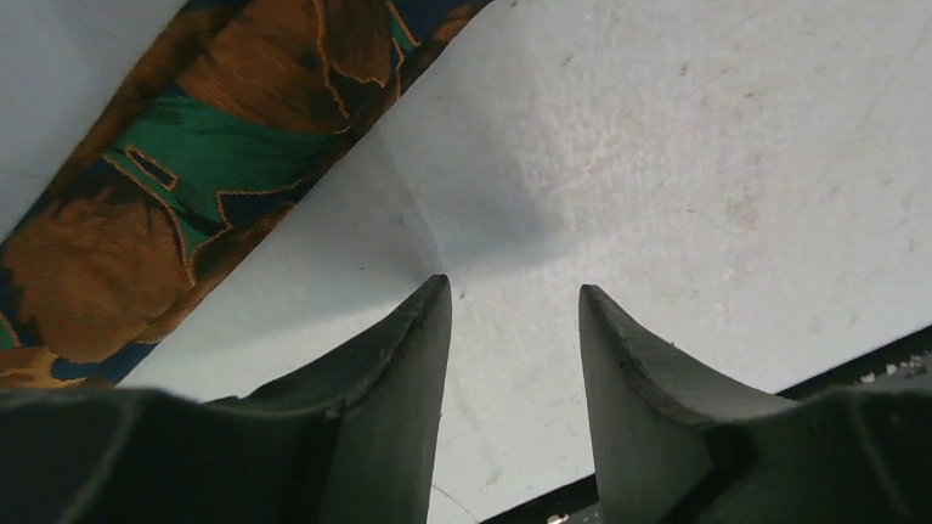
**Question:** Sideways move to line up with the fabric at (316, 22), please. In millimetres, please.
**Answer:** Left: 36 millimetres

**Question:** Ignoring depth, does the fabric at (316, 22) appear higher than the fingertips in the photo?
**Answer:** Yes

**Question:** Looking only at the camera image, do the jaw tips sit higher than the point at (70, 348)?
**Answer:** Yes

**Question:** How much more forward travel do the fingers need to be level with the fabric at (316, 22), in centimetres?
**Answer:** 1.3 centimetres

